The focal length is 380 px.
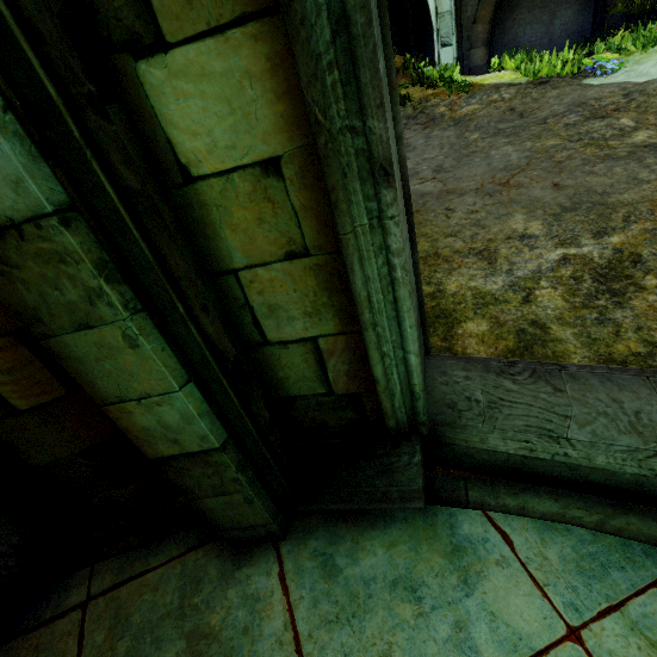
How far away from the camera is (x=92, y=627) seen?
2.11m

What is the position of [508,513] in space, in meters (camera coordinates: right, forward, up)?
(0.94, 2.03, -0.97)

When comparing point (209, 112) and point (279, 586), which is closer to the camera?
point (209, 112)

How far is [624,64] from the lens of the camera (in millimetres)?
7428

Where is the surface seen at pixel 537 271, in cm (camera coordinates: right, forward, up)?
(195, 358, 54)

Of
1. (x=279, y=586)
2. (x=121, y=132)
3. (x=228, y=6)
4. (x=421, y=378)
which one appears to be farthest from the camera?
(x=279, y=586)

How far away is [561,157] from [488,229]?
6.35 ft

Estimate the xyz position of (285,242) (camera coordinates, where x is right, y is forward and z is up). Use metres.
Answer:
(-0.17, 1.47, 0.33)

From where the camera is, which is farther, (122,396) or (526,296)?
(526,296)

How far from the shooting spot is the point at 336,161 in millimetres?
1209

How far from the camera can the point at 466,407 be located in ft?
7.51

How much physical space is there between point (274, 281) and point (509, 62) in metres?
9.70

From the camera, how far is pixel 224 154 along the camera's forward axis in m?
1.28

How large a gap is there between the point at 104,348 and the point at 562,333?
10.0 feet

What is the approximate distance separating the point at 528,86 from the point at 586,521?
27.1ft

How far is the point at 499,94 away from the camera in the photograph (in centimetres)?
738

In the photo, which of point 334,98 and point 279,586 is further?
point 279,586

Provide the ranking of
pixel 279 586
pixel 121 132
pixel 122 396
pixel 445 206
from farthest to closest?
1. pixel 445 206
2. pixel 279 586
3. pixel 122 396
4. pixel 121 132

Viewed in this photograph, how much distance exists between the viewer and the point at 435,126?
7.60m

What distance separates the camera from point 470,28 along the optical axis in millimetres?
8979

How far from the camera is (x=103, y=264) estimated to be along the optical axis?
1.14m

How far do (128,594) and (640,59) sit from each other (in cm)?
1101

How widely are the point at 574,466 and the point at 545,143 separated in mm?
5366
